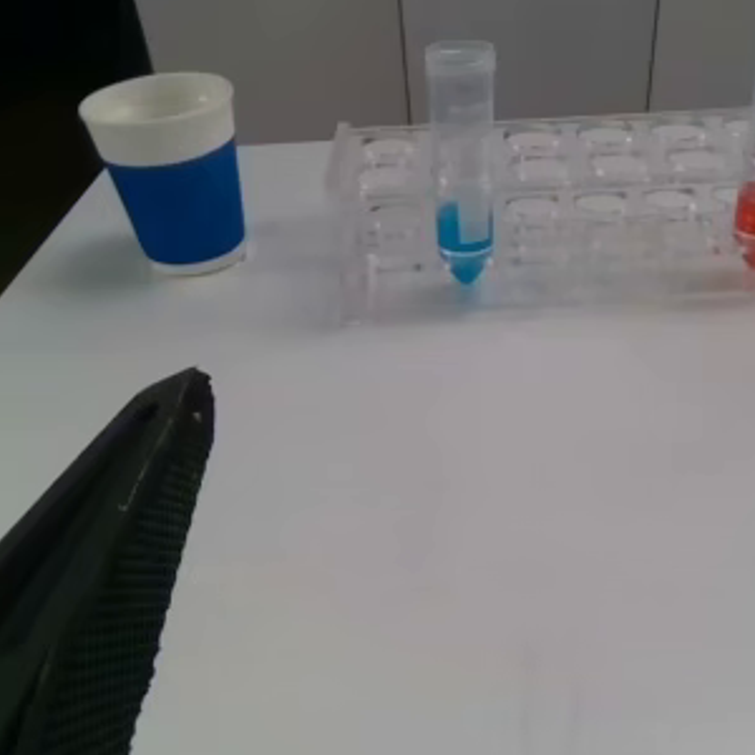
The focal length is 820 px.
> How wide is the blue-and-white paper cup @ (162, 122) from the gripper's point of view? Roughly is fine.
6 cm
> At what distance from the camera does the blue-and-white paper cup @ (162, 122) appear? Roughly is fine.
39 cm
> What's your best estimate of how long the blue-and-white paper cup @ (162, 122) is? Roughly is fine.
11 cm
